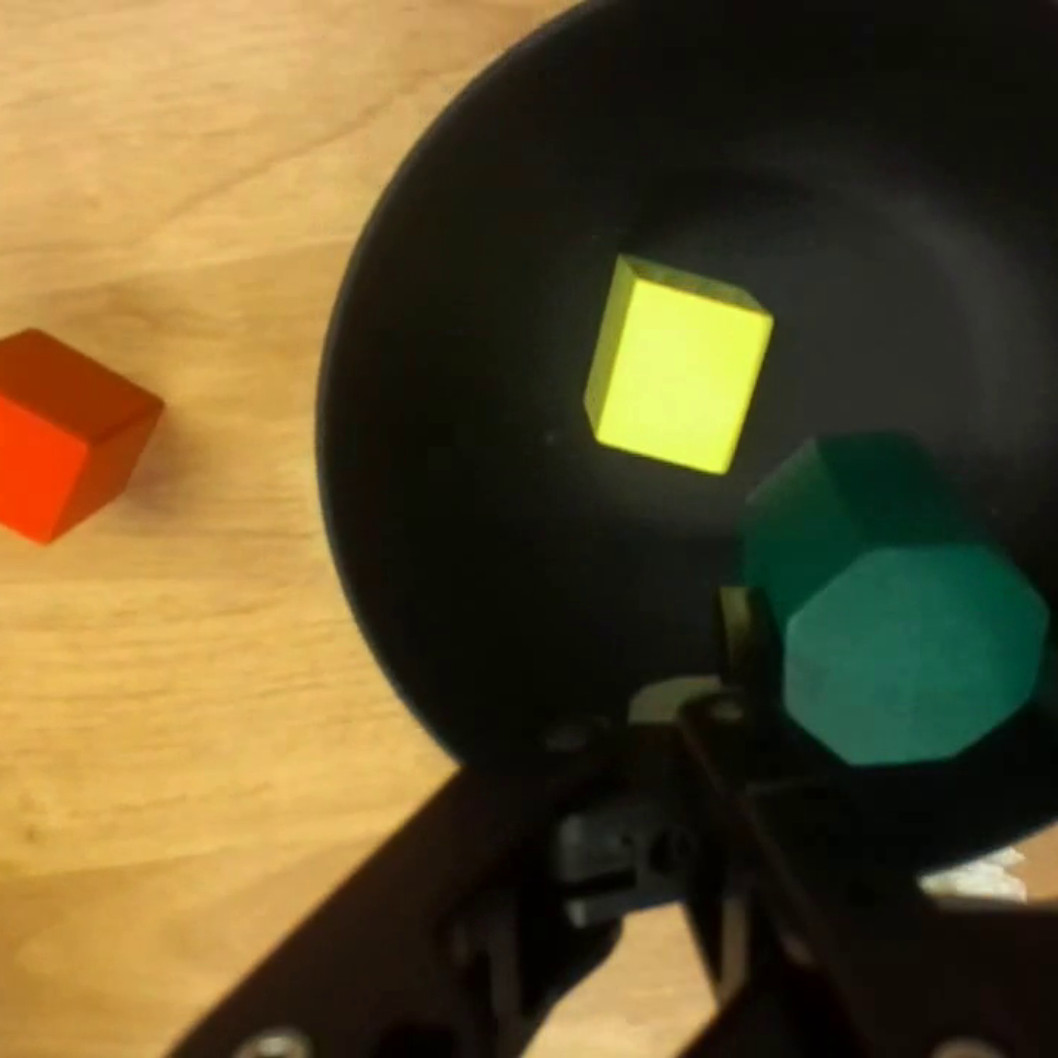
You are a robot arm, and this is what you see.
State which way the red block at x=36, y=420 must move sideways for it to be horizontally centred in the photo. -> right
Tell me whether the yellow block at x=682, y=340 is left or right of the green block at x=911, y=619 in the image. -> left
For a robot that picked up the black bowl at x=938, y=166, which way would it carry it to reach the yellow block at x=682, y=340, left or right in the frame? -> left
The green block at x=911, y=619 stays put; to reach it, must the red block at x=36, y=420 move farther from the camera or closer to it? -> closer
